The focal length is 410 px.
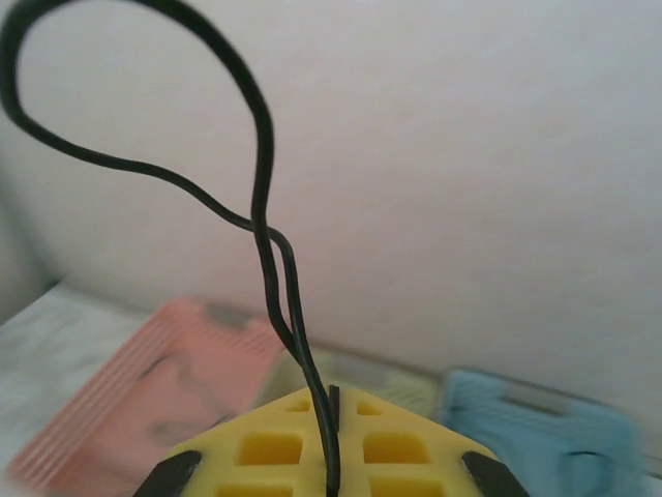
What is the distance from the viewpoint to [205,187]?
522mm

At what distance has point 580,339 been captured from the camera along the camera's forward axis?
0.458 m

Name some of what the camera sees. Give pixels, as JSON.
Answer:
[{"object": "black cable", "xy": [259, 186]}]

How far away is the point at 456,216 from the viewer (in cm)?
42.0

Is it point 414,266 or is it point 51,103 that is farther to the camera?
point 51,103

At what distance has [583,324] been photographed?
445mm

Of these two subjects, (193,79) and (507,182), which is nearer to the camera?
(507,182)

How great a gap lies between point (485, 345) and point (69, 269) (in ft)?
2.514

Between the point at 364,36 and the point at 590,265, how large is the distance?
12.06 inches

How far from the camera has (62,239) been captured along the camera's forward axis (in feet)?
2.421

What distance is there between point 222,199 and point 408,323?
11.43 inches

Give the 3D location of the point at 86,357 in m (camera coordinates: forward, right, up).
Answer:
(0.654, -0.395, -0.171)

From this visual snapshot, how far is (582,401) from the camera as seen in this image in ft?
1.613

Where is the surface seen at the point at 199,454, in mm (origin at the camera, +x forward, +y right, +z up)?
(64, -21, -32)

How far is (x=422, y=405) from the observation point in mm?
515

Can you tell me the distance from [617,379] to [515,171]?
0.976 feet

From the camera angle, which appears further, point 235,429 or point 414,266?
point 414,266

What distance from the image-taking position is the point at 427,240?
45.0 centimetres
